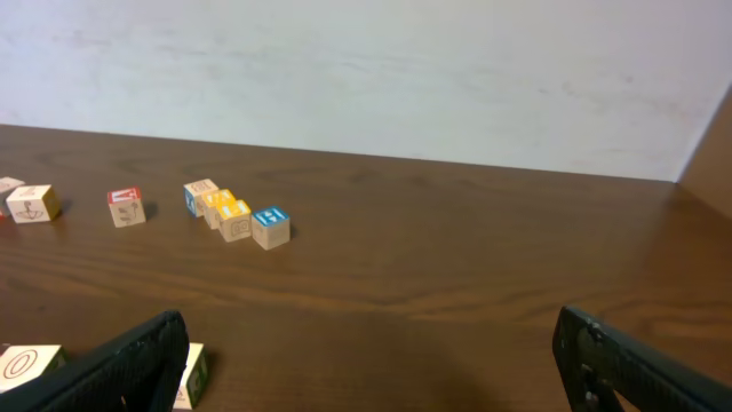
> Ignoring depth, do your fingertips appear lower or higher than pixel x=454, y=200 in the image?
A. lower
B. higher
A
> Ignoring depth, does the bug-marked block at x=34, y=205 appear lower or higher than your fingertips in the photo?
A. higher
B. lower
A
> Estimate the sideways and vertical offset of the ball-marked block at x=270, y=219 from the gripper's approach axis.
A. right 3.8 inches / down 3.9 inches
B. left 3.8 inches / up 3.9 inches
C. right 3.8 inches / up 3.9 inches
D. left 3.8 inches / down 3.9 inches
D
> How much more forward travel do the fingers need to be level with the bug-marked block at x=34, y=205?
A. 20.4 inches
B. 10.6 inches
B
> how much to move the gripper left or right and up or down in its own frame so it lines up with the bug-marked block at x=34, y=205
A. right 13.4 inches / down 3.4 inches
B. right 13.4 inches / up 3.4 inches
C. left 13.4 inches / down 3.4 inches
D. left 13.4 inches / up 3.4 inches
C
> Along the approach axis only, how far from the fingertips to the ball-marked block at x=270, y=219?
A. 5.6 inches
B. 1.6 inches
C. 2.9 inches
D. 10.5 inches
D
